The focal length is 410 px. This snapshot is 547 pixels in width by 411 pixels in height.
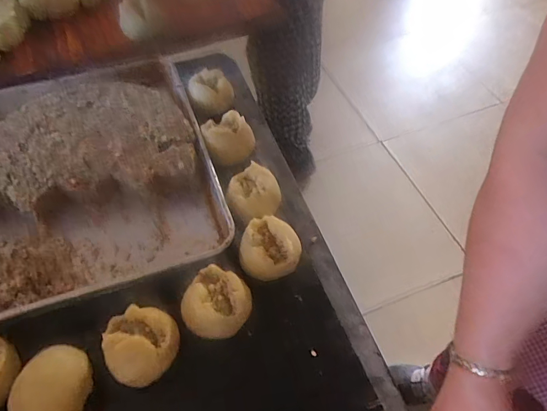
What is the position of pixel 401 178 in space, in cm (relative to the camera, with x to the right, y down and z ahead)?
(54.9, -11.7, 176.8)

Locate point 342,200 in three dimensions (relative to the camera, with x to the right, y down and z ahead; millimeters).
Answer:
(283, -19, 1686)

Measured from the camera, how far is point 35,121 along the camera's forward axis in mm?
597

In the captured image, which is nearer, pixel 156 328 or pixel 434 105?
pixel 156 328

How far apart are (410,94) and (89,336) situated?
1547mm

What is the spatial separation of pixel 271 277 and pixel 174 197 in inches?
7.08

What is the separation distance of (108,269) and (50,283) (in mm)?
68

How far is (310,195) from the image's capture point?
5.246 ft

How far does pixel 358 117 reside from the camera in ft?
5.201

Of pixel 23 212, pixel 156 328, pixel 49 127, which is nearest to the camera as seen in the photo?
pixel 156 328

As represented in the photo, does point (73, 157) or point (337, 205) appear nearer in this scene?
point (73, 157)

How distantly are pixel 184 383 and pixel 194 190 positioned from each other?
0.244 m

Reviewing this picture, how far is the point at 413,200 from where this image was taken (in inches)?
71.40

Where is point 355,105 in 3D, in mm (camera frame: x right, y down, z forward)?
(334, -405, 1671)

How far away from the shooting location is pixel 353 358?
0.463 metres

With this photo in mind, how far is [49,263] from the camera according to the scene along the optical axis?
1.711 ft

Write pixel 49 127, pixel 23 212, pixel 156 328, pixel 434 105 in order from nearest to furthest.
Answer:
1. pixel 156 328
2. pixel 23 212
3. pixel 49 127
4. pixel 434 105

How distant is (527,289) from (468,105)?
1.695 meters

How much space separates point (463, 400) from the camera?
1.275ft

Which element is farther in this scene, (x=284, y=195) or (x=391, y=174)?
(x=391, y=174)

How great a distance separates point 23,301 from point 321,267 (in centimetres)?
35.7

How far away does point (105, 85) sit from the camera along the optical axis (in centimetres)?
65.2

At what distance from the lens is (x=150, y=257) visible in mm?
535
